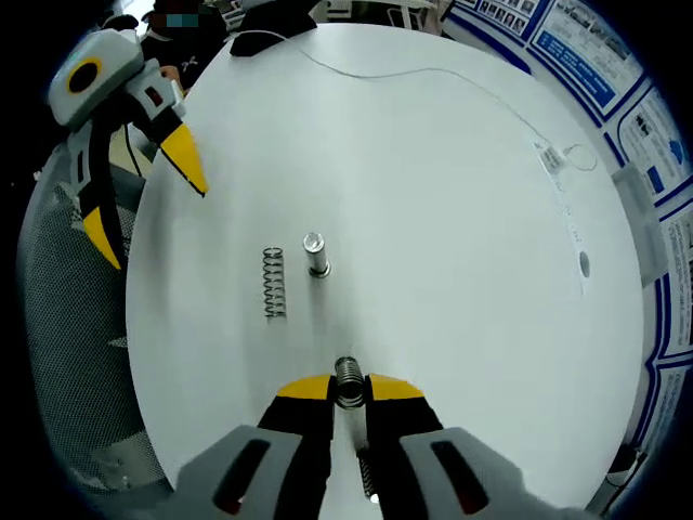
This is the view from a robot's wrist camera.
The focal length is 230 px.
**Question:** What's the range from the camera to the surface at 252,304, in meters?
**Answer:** 0.164 m.

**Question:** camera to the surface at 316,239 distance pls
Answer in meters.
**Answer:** 0.119 m.

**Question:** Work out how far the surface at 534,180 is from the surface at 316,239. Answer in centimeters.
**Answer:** 31.6 cm.

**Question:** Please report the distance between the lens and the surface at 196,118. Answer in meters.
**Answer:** 0.211 m.

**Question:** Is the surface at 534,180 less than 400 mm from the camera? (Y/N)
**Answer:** Y.

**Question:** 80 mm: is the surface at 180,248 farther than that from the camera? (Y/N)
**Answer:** Y.

